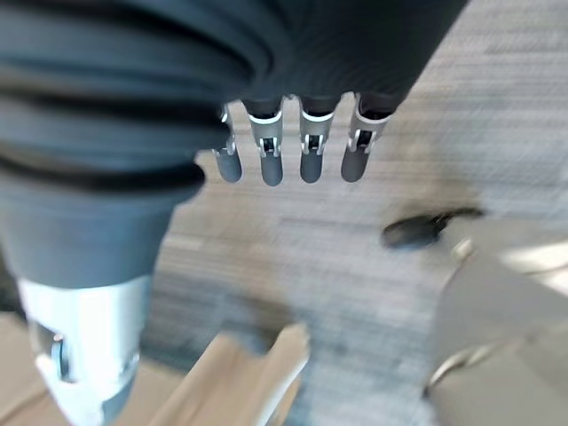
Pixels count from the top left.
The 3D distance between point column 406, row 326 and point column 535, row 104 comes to 48.0 cm.
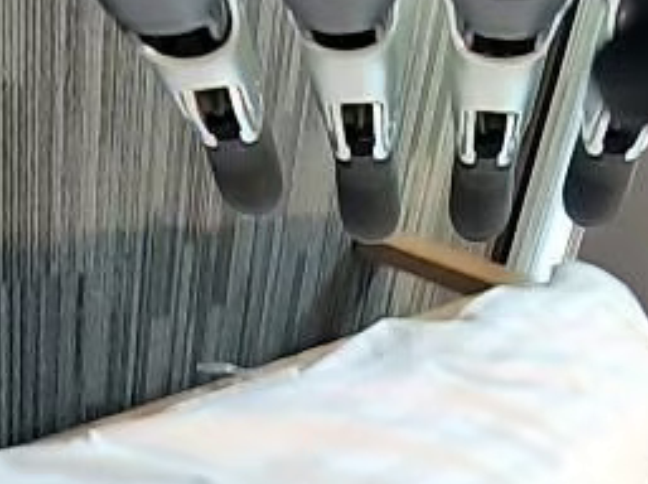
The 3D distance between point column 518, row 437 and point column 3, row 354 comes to 52.4 cm.
